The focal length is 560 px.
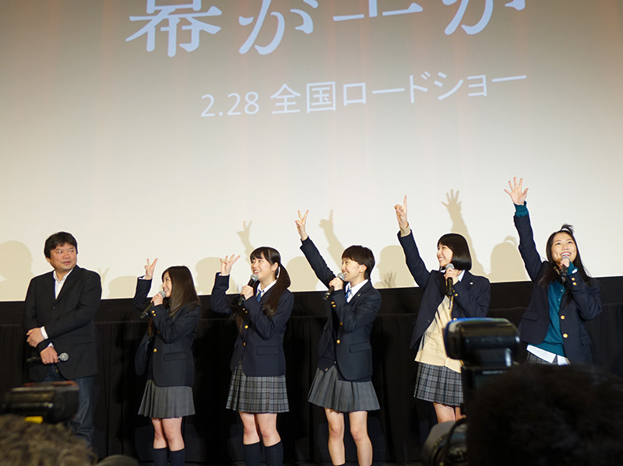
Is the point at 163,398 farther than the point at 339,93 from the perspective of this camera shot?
No

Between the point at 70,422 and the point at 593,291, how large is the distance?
2.76 metres

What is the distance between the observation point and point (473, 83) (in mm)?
3584

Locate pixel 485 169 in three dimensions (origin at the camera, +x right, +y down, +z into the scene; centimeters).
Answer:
(109, -40, 351)

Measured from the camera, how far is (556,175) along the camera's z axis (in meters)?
3.45

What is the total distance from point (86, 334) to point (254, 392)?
3.33ft

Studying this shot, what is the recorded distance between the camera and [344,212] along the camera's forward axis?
11.8 ft

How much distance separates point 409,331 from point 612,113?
6.03ft

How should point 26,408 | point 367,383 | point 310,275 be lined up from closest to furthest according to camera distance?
point 26,408 → point 367,383 → point 310,275

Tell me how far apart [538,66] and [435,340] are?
74.9 inches

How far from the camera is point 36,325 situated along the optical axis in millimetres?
3168

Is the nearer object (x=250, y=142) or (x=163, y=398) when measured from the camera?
(x=163, y=398)

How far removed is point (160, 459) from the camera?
10.0ft

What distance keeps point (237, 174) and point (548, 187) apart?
1.98 meters

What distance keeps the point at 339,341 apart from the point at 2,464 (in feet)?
7.86

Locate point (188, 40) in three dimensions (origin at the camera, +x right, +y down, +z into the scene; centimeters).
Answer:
(-84, -132, 384)

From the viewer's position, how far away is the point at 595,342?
328cm

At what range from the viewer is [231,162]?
3721mm

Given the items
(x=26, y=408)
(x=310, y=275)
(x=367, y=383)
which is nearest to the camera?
(x=26, y=408)

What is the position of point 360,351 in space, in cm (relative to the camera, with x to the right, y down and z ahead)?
(26, 62, 294)

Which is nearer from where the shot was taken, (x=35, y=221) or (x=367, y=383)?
(x=367, y=383)

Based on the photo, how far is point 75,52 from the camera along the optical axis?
155 inches

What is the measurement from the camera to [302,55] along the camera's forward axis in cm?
374
